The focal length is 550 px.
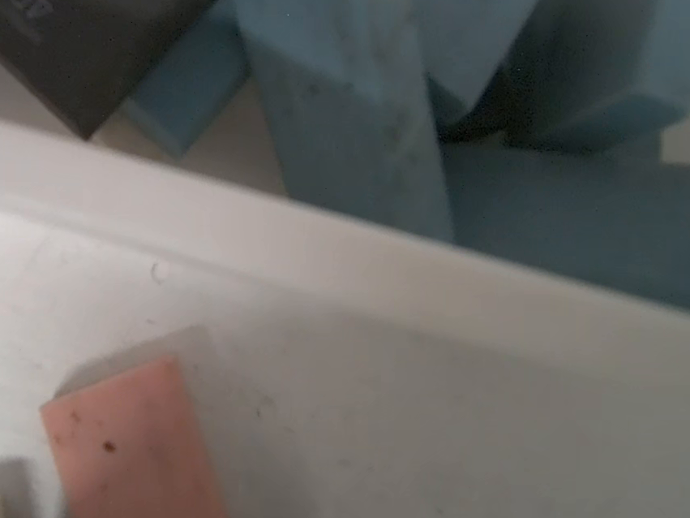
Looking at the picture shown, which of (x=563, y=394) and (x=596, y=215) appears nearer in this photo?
(x=596, y=215)

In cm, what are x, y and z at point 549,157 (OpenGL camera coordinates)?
(3.1, 1.5, -10.0)

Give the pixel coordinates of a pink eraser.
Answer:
(150, 513)

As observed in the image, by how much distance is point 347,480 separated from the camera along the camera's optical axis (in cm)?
10.8

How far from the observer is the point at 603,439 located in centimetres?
12.4

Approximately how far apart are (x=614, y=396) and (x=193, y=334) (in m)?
0.083

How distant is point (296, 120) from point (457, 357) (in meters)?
0.058

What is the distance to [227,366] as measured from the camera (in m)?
0.103

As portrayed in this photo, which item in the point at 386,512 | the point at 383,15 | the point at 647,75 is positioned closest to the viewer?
the point at 383,15

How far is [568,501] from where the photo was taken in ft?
0.397

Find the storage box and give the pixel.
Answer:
(83, 193)

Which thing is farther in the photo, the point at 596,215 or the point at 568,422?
the point at 568,422

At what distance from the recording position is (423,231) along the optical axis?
8.3cm

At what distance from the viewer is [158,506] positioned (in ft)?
0.290

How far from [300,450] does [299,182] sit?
0.049 metres

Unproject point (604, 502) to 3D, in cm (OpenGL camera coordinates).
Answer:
(4.6, -4.3, -12.3)

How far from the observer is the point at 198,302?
0.102 metres

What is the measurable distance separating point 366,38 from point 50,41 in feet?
0.141

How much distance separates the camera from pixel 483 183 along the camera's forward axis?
0.097 metres
